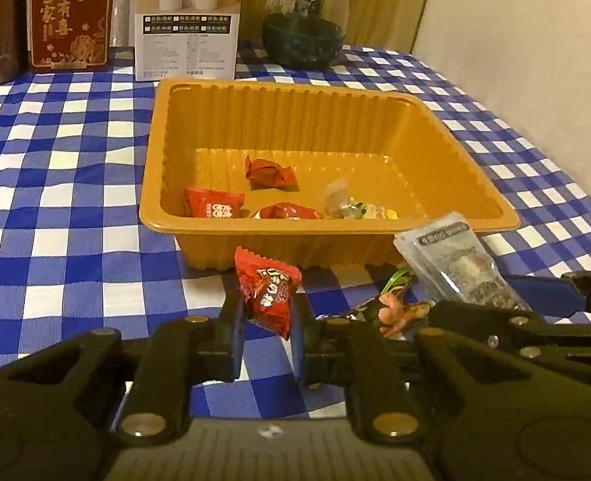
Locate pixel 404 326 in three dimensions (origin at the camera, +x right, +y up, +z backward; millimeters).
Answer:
(71, -56, -270)

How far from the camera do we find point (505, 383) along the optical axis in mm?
70

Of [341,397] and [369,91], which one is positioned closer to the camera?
[341,397]

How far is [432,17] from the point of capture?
0.715 metres

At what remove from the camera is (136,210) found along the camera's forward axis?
33.1 centimetres

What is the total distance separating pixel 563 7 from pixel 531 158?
23.1 centimetres

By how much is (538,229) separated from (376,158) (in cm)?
19.8

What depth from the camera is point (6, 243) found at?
0.268 metres

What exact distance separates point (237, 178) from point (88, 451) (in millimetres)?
346

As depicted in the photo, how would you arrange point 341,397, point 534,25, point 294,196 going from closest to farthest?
point 341,397 < point 294,196 < point 534,25

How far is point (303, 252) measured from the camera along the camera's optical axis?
296mm

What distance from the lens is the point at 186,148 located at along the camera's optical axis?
1.279 ft

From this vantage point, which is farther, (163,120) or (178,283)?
(163,120)

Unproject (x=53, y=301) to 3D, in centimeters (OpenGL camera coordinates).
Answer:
(-15.7, -4.3, -24.8)

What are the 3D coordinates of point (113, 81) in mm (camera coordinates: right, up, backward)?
(-234, 203, -492)

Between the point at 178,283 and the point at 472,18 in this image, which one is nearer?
the point at 178,283

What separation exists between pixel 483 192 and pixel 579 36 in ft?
1.183

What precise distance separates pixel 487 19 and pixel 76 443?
2.500ft

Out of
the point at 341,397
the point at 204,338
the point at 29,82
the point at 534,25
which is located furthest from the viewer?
the point at 534,25

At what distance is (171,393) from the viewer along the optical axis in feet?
0.233

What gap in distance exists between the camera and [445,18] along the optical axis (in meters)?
0.689

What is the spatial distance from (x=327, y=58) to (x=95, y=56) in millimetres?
334

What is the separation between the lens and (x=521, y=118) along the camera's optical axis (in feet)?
1.934
